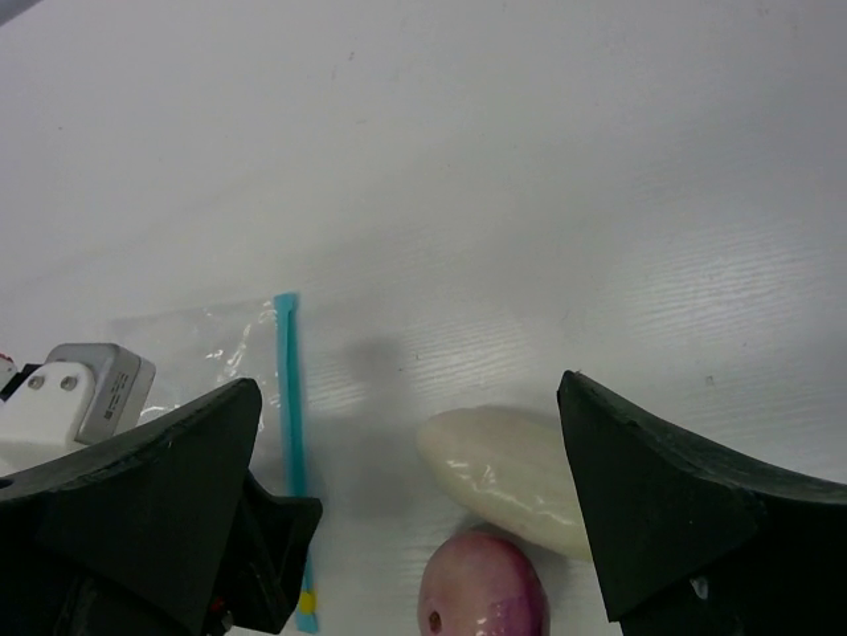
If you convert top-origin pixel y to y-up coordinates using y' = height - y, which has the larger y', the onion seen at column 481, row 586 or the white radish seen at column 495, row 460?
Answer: the white radish
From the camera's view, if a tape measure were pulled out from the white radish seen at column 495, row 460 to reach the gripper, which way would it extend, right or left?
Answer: left
